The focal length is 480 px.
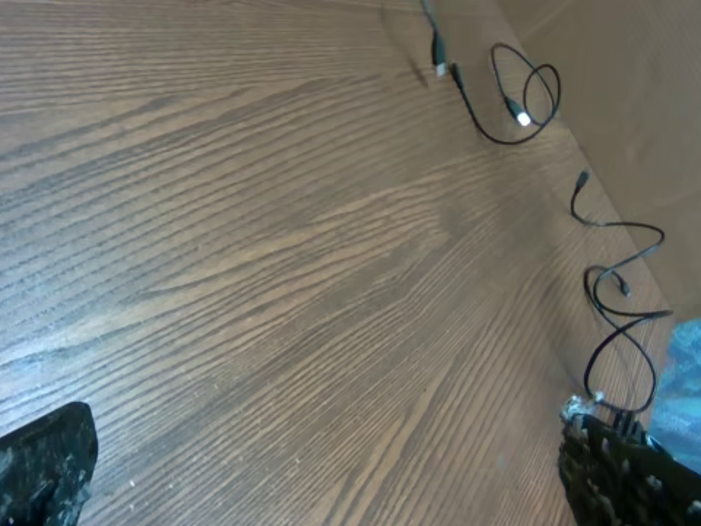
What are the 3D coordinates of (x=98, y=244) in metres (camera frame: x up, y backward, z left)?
(0.010, -0.258, 0.140)

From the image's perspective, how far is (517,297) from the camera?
53.4 centimetres

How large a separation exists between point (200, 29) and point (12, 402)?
0.968 feet

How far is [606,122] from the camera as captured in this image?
0.838m

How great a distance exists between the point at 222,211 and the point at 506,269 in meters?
0.343

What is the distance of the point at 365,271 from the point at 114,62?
9.18 inches

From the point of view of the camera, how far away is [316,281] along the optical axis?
351 mm

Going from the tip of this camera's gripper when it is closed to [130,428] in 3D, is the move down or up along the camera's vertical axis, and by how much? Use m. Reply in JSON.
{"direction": "down", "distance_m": 0.050}

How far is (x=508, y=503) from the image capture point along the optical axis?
1.314 feet

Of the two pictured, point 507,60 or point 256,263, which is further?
point 507,60

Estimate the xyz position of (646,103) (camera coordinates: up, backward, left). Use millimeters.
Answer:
(265, -794, -489)

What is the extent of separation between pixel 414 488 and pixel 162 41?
0.371m

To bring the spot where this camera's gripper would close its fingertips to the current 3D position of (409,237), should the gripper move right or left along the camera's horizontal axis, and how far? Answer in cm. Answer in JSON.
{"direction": "right", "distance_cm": 5.9}

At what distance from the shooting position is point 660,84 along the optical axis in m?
0.776

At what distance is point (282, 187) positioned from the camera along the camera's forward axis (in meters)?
0.363

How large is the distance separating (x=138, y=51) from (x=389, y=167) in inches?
9.42

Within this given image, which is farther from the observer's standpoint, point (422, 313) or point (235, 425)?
point (422, 313)

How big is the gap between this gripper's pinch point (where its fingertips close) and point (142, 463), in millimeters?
184

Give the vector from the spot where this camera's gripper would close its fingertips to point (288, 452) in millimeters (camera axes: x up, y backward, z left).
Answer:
(-81, -192, 34)

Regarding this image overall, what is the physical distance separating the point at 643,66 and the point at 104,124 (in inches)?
32.83

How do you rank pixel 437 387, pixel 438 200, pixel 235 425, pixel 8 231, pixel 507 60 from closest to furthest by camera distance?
1. pixel 8 231
2. pixel 235 425
3. pixel 437 387
4. pixel 438 200
5. pixel 507 60

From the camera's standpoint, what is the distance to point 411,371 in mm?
382

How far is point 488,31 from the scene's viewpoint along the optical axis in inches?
31.01

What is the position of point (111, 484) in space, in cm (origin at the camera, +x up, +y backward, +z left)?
(-10.6, -22.2, 11.4)

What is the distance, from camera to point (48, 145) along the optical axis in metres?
0.259

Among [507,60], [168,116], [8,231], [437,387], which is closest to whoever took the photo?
[8,231]

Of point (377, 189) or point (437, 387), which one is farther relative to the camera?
point (377, 189)
